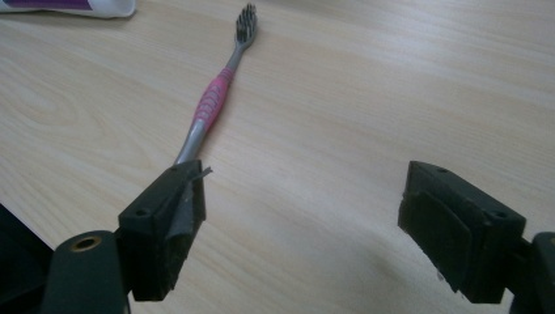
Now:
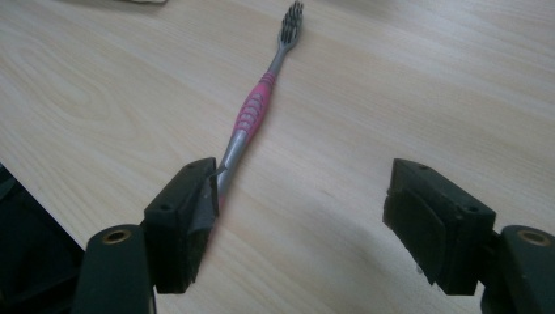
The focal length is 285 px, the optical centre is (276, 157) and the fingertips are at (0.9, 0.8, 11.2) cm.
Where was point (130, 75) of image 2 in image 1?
[97, 83]
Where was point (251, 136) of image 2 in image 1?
[210, 125]
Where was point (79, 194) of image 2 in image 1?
[46, 195]
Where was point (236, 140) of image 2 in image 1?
[194, 129]
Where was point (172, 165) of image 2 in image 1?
[138, 160]
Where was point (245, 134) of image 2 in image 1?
[203, 123]
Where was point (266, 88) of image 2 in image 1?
[223, 81]
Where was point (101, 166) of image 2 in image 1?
[68, 167]
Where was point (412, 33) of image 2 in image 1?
[371, 29]
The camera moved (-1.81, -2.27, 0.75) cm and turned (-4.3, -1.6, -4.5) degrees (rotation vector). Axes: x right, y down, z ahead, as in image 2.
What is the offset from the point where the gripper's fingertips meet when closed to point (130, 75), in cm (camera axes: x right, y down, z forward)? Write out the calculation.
In image 1: (97, 83)
Lens distortion: small
Corrected for the turn = (97, 83) rotated by (4.3, 1.6, 4.5) degrees = (111, 47)
Disparity in y = 47 - 75 = -28 px
Pixels from centre = 47 - 157 = -110 px
Depth = (focal length * move down - pixels from centre * move ahead) / disparity = (285 * (-2.27) - (-110) * 0.75) / (-28) = (-646.95 - (-82.5)) / (-28) = -564.45 / (-28) = 20.2 cm
Right of the camera ≈ -10.5 cm
Down from the camera ≈ -5.9 cm
Offset = (right, down, depth) - fingertips = (-10.5, -5.9, 20.2) - (0.9, 0.8, 11.2) = (-11.4, -6.7, 9.0) cm
Between the fingers? no
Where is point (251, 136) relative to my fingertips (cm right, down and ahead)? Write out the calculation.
In image 1: (210, 125)
Lens distortion: small
Corrected for the turn = (210, 125) rotated by (4.3, 1.6, 4.5) degrees = (221, 99)
Disparity in y = 99 - 136 = -37 px
Pixels from centre = 99 - 157 = -58 px
Depth = (focal length * move down - pixels from centre * move ahead) / disparity = (285 * (-2.27) - (-58) * 0.75) / (-37) = (-646.95 - (-43.5)) / (-37) = -603.45 / (-37) = 16.3 cm
Right of the camera = (x - centre x) * depth / focal length = (251 - 276) * 16.3 / 285 = -1.4 cm
Down from the camera = (y - centre y) * depth / focal length = (136 - 157) * 16.3 / 285 = -1.2 cm
Offset = (right, down, depth) - fingertips = (-1.4, -1.2, 16.3) - (0.9, 0.8, 11.2) = (-2.3, -2.0, 5.1) cm
Between the fingers? no
